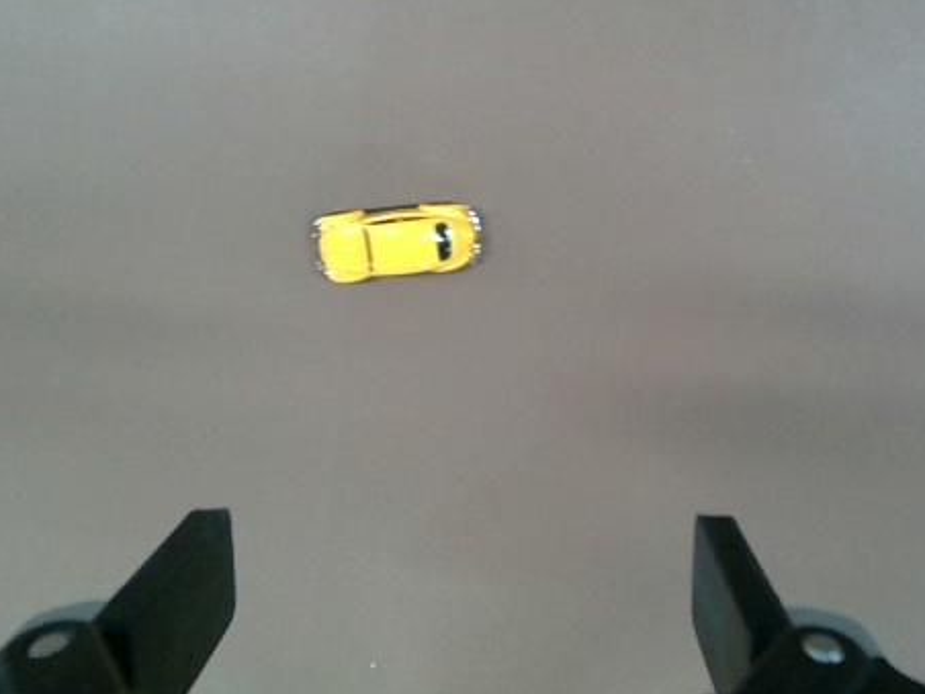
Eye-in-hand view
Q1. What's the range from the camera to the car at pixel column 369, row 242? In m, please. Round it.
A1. approx. 0.52 metres

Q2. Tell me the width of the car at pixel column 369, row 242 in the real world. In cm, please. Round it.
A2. approx. 5 centimetres

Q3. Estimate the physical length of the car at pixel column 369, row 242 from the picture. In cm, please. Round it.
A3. approx. 11 centimetres

